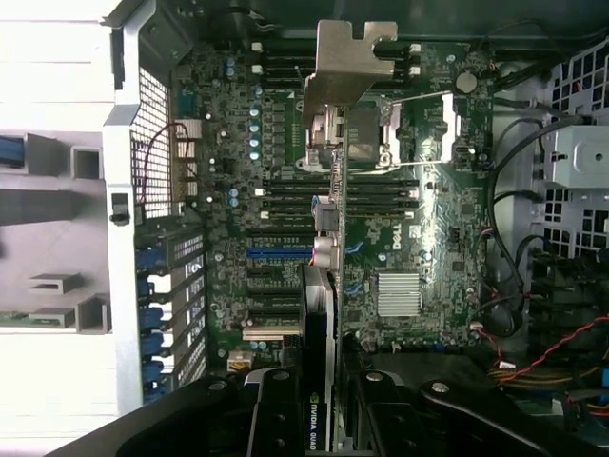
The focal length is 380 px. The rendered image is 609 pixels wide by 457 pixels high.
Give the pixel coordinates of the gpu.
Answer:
(323, 305)

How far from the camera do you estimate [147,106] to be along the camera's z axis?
276mm

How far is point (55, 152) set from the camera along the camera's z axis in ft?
1.241

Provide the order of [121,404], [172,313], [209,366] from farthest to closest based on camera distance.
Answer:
1. [209,366]
2. [172,313]
3. [121,404]

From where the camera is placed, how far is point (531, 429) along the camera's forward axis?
3.18 inches

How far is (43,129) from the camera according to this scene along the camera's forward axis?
385 mm

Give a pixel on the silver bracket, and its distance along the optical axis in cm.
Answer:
[344,71], 10.5 cm

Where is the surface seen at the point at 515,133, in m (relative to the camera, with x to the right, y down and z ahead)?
(0.216, -0.101, 0.379)

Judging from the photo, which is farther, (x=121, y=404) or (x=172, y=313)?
(x=172, y=313)

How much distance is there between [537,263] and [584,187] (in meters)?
0.076

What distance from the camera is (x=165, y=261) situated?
0.268 metres

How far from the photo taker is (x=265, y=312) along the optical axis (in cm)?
38.3

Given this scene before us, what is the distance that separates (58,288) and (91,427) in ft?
0.555

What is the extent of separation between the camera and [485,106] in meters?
0.367

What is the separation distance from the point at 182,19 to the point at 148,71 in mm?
48

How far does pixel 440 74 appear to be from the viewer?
362mm

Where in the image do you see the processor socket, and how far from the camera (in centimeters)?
(381, 143), 36.6 centimeters

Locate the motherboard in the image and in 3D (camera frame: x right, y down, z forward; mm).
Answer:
(419, 219), at (116, -13, 376)

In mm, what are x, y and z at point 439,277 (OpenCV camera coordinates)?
(138, 46, 382)

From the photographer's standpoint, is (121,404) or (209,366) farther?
(209,366)

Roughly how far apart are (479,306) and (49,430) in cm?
49.1
